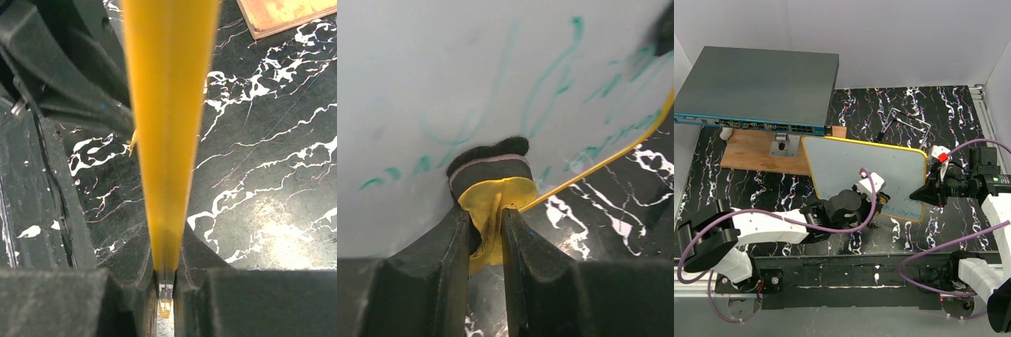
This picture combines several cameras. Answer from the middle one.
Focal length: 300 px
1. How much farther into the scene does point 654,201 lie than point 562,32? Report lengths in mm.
Around 192 millimeters, I think.
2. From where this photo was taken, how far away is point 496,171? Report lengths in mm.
Estimated at 119 millimeters.
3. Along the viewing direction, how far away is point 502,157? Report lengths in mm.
Around 125 millimeters.
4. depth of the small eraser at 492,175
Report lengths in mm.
Estimated at 118 millimeters.
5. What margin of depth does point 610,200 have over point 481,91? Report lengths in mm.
183 millimeters more distance.
